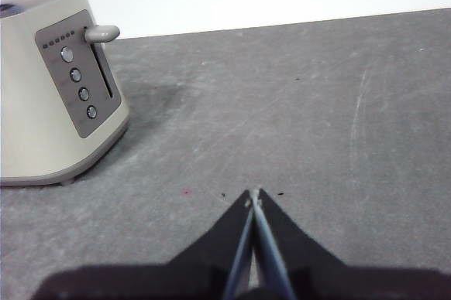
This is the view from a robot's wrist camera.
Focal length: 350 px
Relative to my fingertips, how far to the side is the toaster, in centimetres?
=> left: 18.5
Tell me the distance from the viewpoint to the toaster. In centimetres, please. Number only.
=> 31.2
